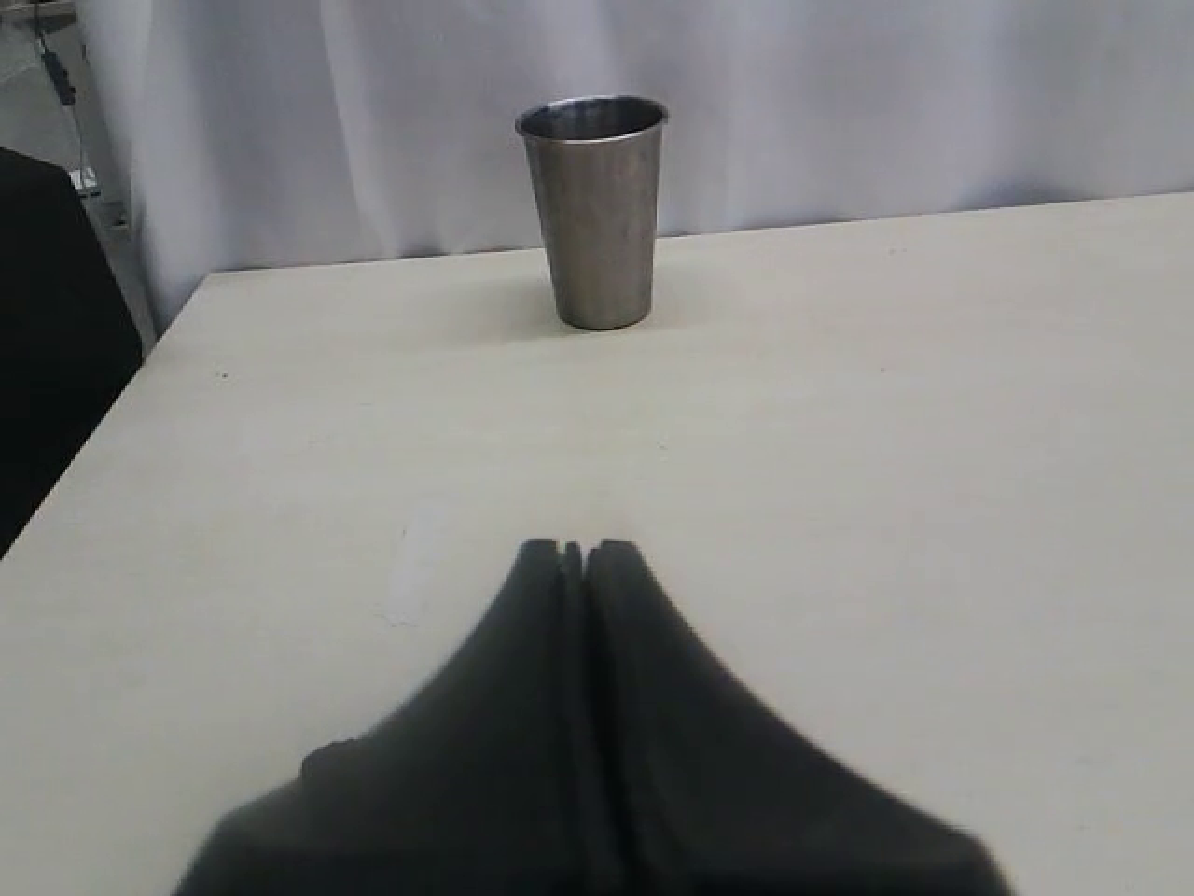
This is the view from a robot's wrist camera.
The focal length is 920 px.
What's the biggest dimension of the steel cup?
14.3 cm
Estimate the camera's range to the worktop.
43.1 cm
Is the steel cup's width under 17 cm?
yes
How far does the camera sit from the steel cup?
52.6 cm
